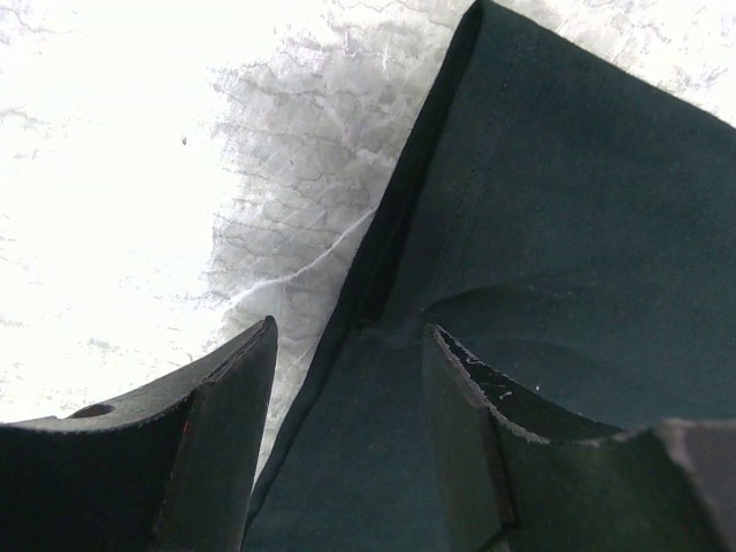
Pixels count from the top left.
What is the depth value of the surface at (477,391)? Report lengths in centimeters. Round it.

About 9 centimeters

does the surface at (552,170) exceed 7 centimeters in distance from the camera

Yes

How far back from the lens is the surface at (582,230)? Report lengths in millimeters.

About 171 millimeters

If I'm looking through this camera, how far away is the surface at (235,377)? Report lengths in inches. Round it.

About 4 inches

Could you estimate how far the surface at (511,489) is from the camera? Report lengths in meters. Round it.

About 0.06 meters

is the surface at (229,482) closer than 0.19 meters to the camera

Yes

